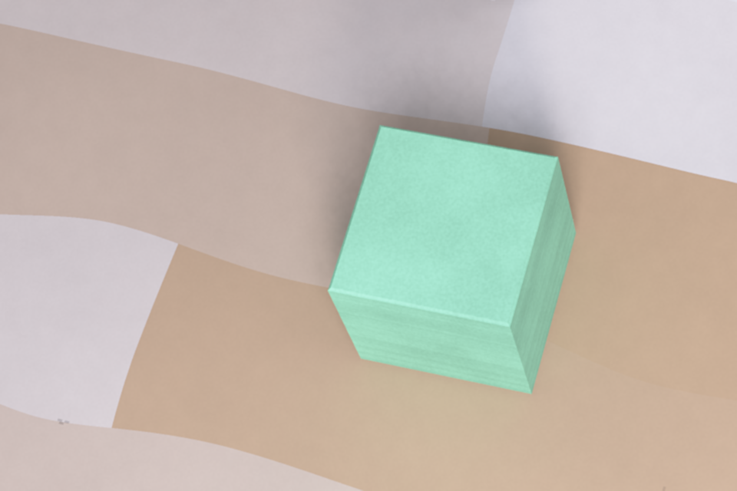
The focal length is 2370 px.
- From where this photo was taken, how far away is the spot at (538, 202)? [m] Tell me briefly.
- Looking through the camera, the spot at (538, 202) is about 0.59 m away.
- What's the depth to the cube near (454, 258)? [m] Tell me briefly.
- The z-distance from the camera to the cube near (454, 258) is 0.58 m.
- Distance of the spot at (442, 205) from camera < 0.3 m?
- no
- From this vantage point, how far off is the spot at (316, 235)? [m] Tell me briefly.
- The z-distance from the camera to the spot at (316, 235) is 0.65 m.
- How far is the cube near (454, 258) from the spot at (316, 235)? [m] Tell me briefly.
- From the cube near (454, 258) to the spot at (316, 235) it is 0.07 m.
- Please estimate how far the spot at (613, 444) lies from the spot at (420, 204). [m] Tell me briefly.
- The real-world distance between the spot at (613, 444) and the spot at (420, 204) is approximately 0.08 m.
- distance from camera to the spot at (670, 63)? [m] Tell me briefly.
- Along the camera's viewing axis, the spot at (670, 63) is 0.65 m out.
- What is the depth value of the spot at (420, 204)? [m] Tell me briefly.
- The camera is separated from the spot at (420, 204) by 0.59 m.
